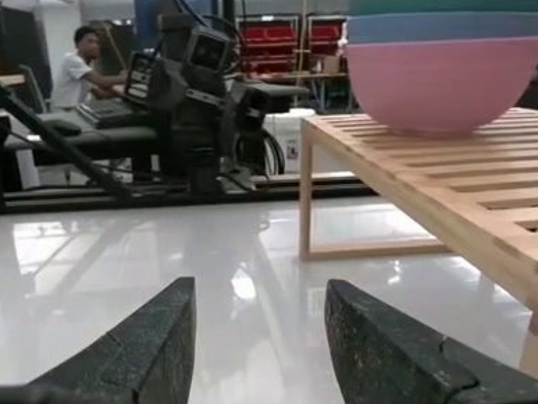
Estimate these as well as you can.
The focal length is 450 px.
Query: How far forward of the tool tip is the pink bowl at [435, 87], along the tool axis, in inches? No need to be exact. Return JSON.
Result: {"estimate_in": 10}
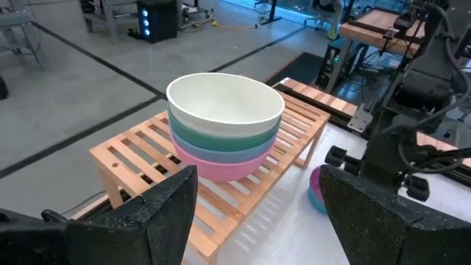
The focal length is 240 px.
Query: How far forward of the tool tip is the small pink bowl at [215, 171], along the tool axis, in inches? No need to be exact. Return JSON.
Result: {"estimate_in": 7}
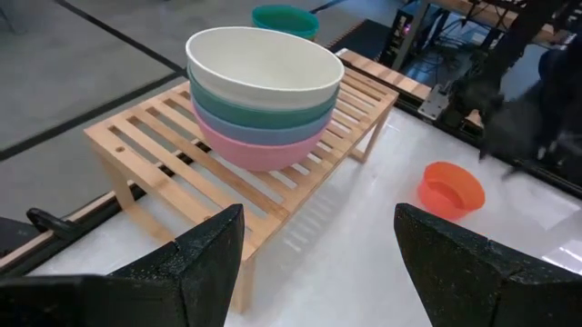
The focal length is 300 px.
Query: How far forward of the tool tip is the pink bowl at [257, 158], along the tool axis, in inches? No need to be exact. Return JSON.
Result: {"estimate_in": 7}
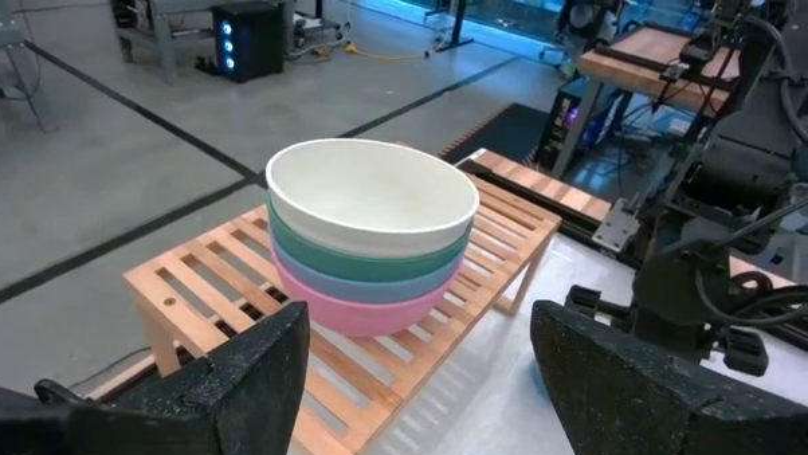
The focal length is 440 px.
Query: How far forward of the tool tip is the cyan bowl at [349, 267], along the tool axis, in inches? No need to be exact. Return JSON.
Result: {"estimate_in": 6}
